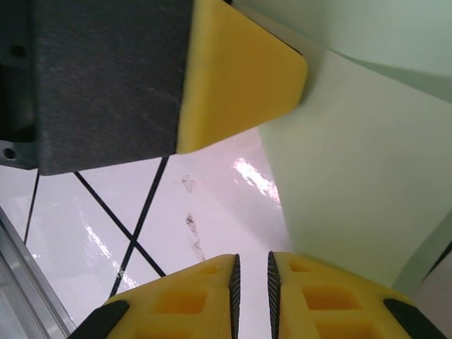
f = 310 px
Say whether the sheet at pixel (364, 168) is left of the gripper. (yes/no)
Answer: no
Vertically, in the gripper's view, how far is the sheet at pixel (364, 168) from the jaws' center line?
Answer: 28 millimetres up
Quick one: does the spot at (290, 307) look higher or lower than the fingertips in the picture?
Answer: lower
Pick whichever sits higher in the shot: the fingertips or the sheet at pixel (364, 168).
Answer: the sheet at pixel (364, 168)
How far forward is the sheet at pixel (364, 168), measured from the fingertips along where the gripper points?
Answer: about 12 millimetres
